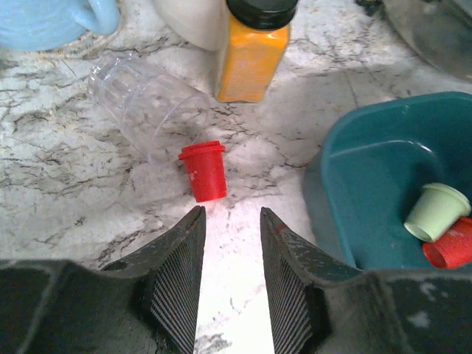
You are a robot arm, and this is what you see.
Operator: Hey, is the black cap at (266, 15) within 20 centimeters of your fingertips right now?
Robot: Yes.
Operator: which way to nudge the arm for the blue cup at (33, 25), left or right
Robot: Left.
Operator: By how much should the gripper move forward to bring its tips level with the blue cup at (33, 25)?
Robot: Around 136 millimeters.
